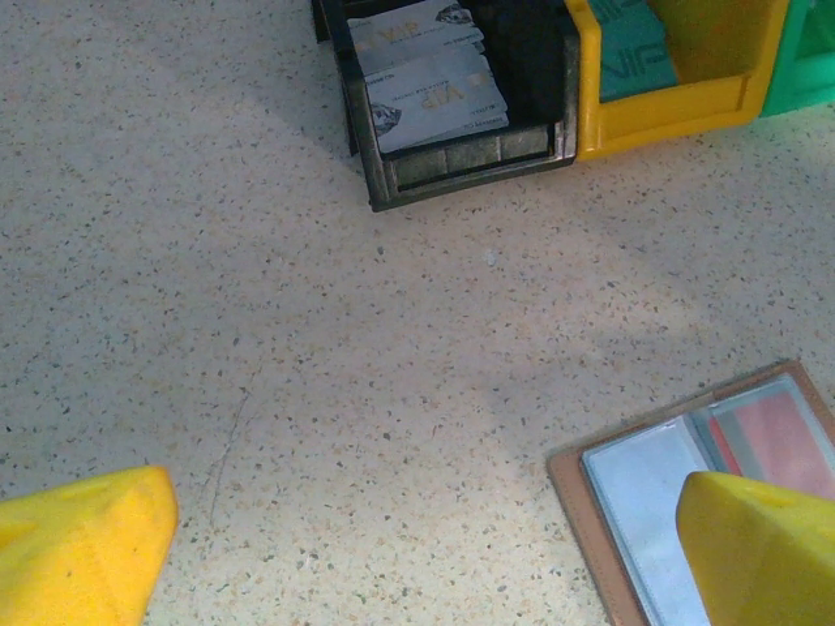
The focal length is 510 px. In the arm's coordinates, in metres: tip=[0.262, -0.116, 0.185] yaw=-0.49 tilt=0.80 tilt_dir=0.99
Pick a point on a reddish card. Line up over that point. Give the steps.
Reddish card: at (776, 437)
Spot straight below the gripper: (397, 488)
Gap right in the picture ≈ 0.200 m
Gap up in the picture ≈ 0.025 m
Picture right, in the arm's axes = (cos(yaw), sin(yaw)) = (cos(-0.49), sin(-0.49)) = (0.882, -0.471)
Picture up, in the arm's axes = (-sin(yaw), cos(yaw)) = (0.471, 0.882)
Move = gap right × picture right + gap up × picture up = 0.200 × (0.882, -0.471) + 0.025 × (0.471, 0.882) = (0.188, -0.072) m
Target = tip + move = (0.262, -0.116) + (0.188, -0.072) = (0.450, -0.188) m
Length of the move = √(0.188² + (-0.072)²) = 0.201 m
Lined up already (within 0.02 m)? 0.201 ≥ 0.02, so no
